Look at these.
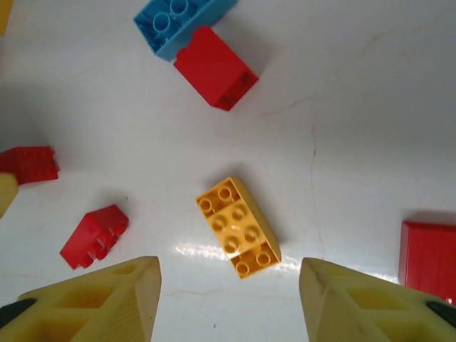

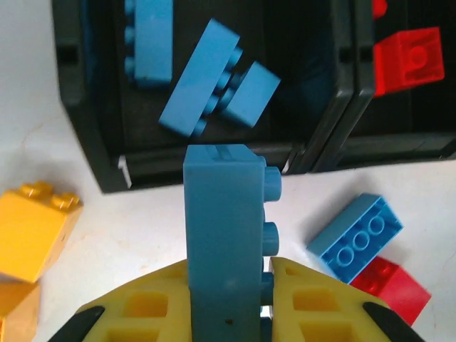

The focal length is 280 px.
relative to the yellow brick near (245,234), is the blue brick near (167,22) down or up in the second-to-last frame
up
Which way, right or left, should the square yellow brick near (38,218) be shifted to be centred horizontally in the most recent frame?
right
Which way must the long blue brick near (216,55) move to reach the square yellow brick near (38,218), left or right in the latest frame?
left
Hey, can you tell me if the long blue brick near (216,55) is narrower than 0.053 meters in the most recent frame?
yep
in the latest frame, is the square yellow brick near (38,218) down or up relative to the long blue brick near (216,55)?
down
